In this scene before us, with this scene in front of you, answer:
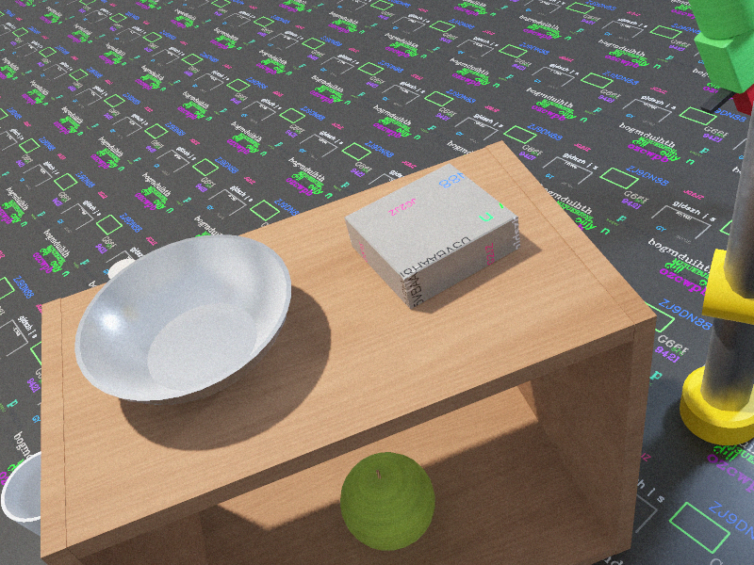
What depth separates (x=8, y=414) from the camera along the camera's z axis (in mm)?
846

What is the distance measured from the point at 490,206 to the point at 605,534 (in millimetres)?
313

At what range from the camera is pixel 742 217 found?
0.493 meters

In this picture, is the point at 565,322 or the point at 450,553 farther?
the point at 450,553

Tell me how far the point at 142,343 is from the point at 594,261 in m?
0.282

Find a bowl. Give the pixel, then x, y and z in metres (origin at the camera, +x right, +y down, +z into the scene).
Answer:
[184, 320], at (-0.123, 0.024, 0.480)

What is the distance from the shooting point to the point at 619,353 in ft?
1.487

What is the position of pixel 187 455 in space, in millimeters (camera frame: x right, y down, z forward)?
(-103, 94, 410)

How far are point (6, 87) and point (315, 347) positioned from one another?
4.224 ft

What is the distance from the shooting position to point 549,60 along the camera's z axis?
1165 mm

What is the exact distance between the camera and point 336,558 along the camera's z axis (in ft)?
2.100

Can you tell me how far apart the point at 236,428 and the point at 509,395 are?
372mm

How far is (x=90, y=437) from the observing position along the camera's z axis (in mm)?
431

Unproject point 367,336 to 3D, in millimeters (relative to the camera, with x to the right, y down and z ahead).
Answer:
(-6, 32, 447)

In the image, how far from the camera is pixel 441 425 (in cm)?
71.5

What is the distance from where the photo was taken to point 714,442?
0.659 meters

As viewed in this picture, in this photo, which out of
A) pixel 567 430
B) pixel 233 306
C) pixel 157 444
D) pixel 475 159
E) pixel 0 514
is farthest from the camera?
pixel 0 514

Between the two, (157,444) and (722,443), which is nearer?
(157,444)
